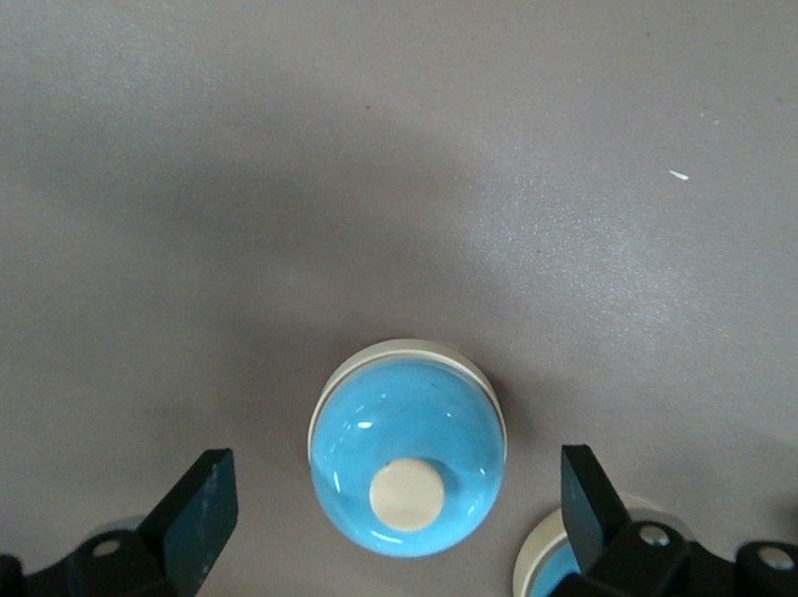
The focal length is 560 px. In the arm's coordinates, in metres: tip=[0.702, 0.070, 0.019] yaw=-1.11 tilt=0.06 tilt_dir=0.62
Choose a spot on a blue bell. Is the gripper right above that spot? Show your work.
Blue bell: pixel (407, 451)
Where the gripper would land: (398, 457)
Offset right in the picture ≈ 0.004 m
Offset up in the picture ≈ 0.008 m
Picture right, in the arm's axes = (cos(yaw), sin(yaw)) = (cos(-1.11), sin(-1.11)) = (0.445, -0.896)
Picture up, in the arm's axes = (-sin(yaw), cos(yaw)) = (0.896, 0.445)
Move = offset right · picture right + offset up · picture up = 0.004 · (0.445, -0.896) + 0.008 · (0.896, 0.445) = (0.009, 0.000) m
Goal = tip + move = (0.702, 0.070) + (0.009, 0.000) = (0.711, 0.070) m
Distance to move = √(0.009² + 0.000²) = 0.009 m
Lined up (within 0.02 m)? 0.009 < 0.02, so yes
